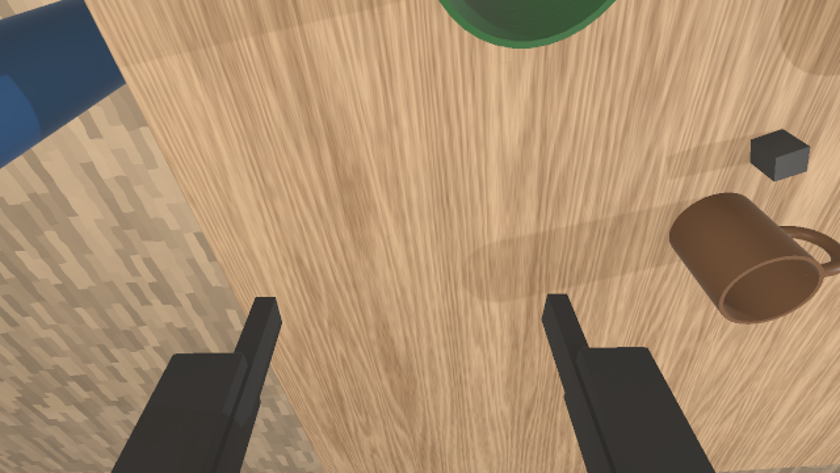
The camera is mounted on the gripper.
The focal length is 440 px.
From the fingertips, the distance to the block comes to 32cm.
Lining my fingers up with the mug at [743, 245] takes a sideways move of 23cm right.
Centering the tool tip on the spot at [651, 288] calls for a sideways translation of 23cm right.
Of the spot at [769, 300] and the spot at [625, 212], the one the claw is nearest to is the spot at [625, 212].
